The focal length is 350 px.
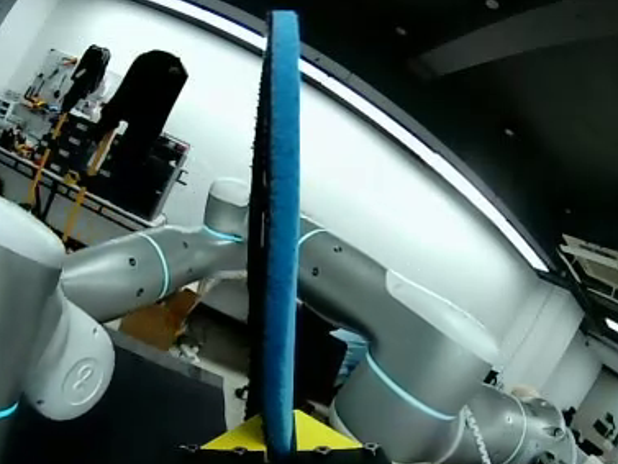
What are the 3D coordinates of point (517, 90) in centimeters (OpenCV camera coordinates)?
(193.5, -137.5, 262.0)

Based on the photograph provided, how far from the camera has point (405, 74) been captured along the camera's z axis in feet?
9.873

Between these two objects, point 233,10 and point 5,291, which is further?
point 233,10

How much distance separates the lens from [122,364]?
2.505ft

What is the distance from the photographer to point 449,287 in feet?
12.815

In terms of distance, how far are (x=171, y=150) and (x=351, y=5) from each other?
2.115 m

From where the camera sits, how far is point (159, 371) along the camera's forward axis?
84.1cm

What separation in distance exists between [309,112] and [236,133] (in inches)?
28.06

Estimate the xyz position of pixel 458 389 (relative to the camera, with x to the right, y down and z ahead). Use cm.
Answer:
(14.4, 14.3, 28.1)

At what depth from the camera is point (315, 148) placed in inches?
128.25

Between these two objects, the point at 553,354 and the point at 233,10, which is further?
the point at 553,354

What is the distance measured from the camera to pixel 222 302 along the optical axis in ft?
10.849

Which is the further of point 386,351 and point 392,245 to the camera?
point 392,245

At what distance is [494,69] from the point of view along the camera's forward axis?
2.555m

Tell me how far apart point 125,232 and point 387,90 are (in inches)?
109.33

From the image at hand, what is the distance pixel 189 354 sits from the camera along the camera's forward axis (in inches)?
94.29

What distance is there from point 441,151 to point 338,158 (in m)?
1.036

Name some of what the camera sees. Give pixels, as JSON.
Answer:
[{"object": "insole", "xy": [282, 207]}]
